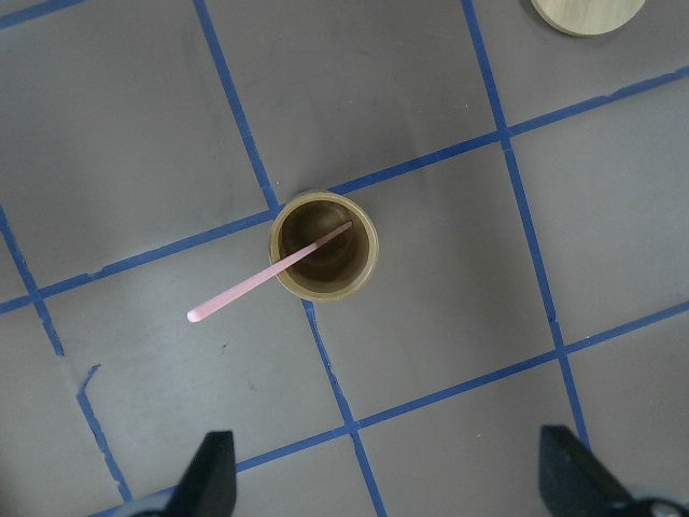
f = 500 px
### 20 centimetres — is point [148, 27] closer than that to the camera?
no

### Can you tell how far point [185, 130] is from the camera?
Looking through the camera, point [185, 130] is about 47.0 centimetres away.

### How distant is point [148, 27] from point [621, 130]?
Going straight from point [621, 130] to point [148, 27] covers 46.8 centimetres.

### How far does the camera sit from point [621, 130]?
The estimated depth of point [621, 130] from the camera is 50.4 centimetres.

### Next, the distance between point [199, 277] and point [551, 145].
The actual distance between point [199, 277] and point [551, 145] is close to 37.4 centimetres.

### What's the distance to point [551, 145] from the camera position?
Point [551, 145] appears at a camera distance of 50.1 centimetres.

